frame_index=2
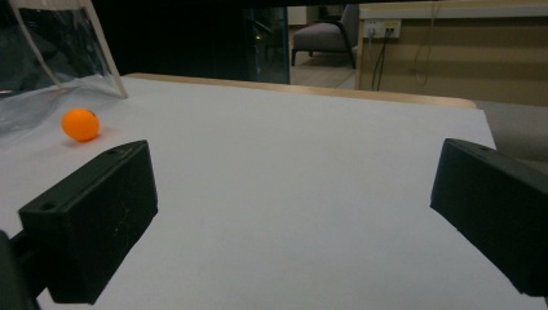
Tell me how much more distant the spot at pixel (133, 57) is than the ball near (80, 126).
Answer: Around 27.3 inches
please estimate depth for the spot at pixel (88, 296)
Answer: Around 2.3 inches
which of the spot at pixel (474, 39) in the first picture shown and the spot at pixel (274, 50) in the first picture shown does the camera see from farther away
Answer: The spot at pixel (274, 50) in the first picture shown
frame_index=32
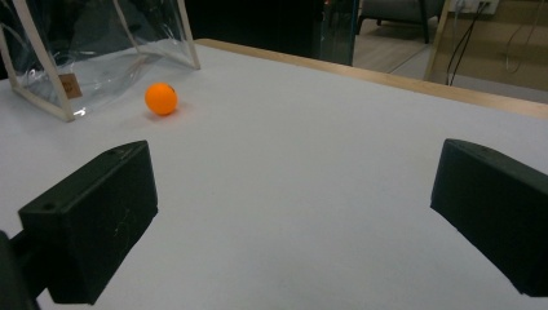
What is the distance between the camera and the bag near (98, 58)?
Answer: Around 21.0 inches
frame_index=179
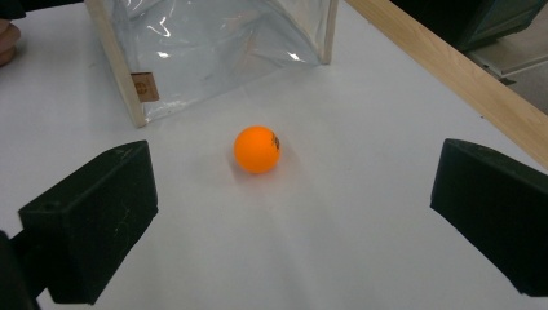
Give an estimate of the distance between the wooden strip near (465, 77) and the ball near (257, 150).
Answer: Around 12.2 inches
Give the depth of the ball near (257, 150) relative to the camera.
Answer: Around 9.0 inches
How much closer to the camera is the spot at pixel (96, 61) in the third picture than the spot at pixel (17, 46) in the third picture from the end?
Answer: 7.5 inches
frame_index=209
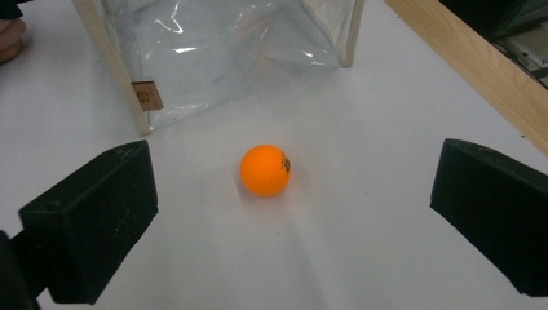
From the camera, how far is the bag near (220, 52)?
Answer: Around 12.7 inches
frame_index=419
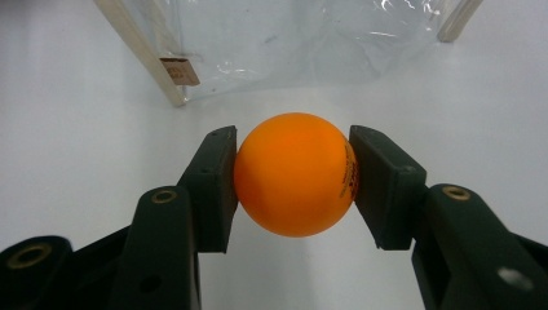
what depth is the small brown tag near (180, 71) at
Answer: Around 7.3 inches
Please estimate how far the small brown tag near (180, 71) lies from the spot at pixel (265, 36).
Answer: Around 3.4 inches
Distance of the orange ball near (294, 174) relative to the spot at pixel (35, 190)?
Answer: Around 9.5 inches
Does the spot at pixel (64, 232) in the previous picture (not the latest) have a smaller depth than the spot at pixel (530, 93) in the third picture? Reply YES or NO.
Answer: YES
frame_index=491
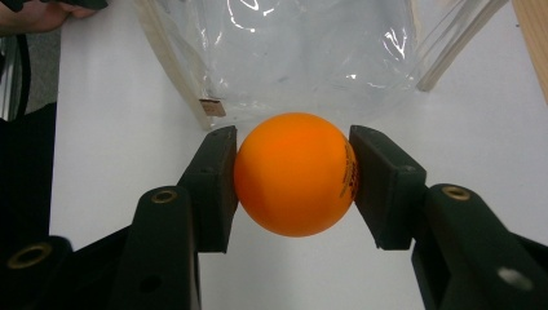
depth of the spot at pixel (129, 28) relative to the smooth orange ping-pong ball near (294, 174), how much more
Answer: Around 9.3 inches
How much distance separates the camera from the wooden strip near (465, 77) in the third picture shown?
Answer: Around 14.2 inches
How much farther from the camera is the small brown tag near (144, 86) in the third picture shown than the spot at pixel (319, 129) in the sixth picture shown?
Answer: 6.1 inches
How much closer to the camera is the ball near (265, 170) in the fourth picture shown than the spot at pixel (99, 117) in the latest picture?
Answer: 3.7 inches
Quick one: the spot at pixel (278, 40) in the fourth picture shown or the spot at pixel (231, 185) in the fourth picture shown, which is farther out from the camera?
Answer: The spot at pixel (278, 40) in the fourth picture shown
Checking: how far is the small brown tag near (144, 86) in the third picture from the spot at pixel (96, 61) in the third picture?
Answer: Around 5.6 inches
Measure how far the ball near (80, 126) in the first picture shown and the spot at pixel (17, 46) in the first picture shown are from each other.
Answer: Around 13.9 inches
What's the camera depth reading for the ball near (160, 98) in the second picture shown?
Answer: Around 13.9 inches
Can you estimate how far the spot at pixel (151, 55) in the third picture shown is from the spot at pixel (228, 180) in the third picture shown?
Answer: Around 8.2 inches
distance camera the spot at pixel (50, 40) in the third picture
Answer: Around 14.2 inches
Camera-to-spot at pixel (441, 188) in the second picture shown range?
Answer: Around 3.4 inches
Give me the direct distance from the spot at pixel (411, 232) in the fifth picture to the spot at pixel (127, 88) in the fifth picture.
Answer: Around 9.4 inches
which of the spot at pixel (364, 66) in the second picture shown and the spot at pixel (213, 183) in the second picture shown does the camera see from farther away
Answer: The spot at pixel (364, 66) in the second picture shown
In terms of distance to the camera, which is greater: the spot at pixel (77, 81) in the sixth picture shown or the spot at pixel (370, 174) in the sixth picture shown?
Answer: The spot at pixel (77, 81) in the sixth picture shown
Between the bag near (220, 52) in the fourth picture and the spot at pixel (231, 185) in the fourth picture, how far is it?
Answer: Around 6.6 inches
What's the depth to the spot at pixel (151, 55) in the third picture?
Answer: Around 13.7 inches
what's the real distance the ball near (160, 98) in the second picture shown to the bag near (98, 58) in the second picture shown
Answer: Around 11.4 inches
